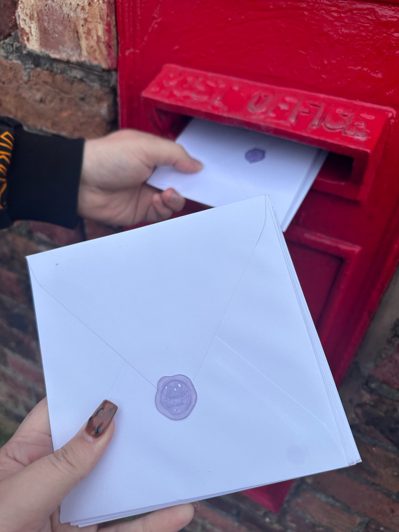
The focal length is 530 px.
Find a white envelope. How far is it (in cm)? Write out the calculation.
Position in the image: (200, 336)
Endpoints: (78, 243), (291, 477)
Size in pixels = sqrt((291 - 78)**2 + (477 - 243)**2) = 316 px
Real size ~ 17.6 cm
Depth = focal length * real size / size in pixels = 530 * 17.6 / 316 = 29.5 cm
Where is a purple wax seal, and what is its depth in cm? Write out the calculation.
Position in the image: (175, 397)
Endpoints: (175, 375), (176, 419)
Size in pixels = sqrt((176 - 175)**2 + (419 - 375)**2) = 44 px
Real size ~ 2.5 cm
Depth = focal length * real size / size in pixels = 530 * 2.5 / 44 = 30.1 cm
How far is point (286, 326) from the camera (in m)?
0.287
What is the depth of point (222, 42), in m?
0.308
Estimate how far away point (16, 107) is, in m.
0.402
